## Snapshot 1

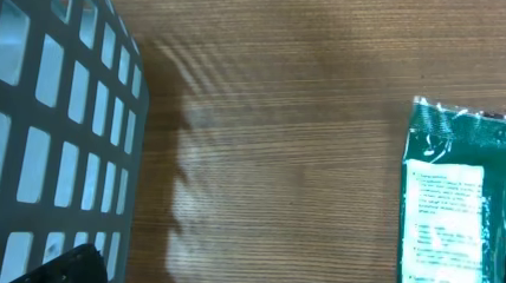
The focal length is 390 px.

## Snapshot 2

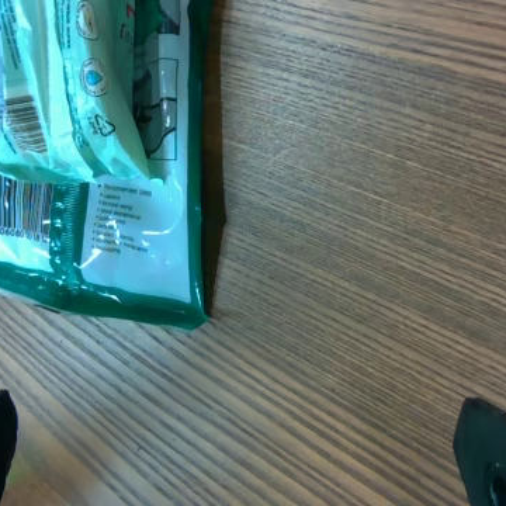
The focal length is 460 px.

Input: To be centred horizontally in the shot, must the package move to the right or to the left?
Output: right
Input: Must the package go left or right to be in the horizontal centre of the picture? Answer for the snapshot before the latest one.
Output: left
